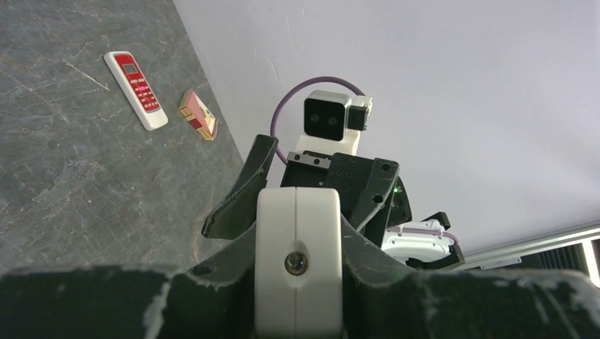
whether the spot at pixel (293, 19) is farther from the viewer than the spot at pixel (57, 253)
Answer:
Yes
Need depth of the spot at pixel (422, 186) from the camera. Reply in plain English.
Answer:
I'd say 0.810 metres.
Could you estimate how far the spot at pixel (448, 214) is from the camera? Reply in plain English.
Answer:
That's 0.816 metres.
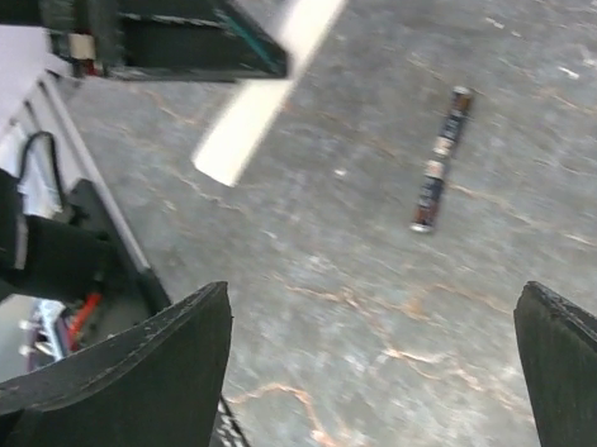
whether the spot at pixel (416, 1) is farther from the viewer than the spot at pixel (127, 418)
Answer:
Yes
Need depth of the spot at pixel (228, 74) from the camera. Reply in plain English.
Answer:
I'd say 0.262 metres.
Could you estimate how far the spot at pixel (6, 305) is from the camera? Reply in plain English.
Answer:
That's 0.581 metres.
